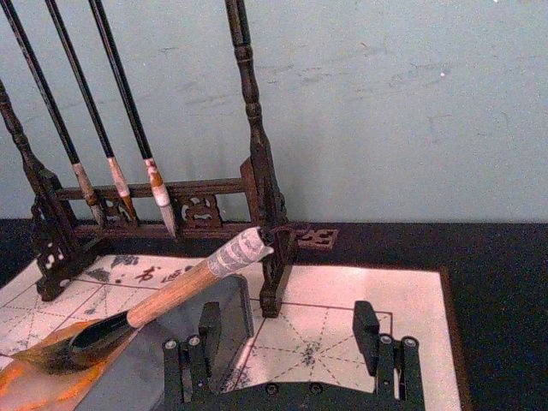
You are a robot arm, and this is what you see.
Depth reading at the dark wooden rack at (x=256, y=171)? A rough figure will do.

around 273 mm

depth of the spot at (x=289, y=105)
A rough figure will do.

around 359 mm

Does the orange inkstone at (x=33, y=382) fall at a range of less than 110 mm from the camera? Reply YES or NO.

NO

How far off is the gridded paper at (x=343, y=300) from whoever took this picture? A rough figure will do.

around 286 mm

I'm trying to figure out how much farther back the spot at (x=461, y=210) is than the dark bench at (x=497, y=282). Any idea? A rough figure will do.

around 80 mm

